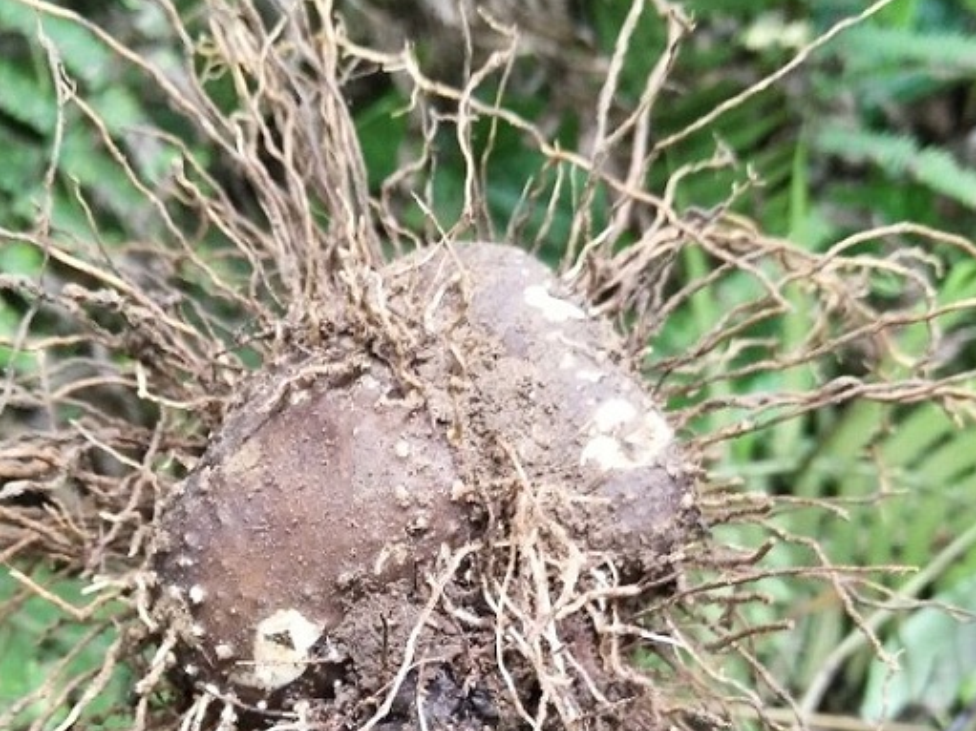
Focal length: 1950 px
the white scar on tuber seen at 625,438 grasp width: 1.3cm
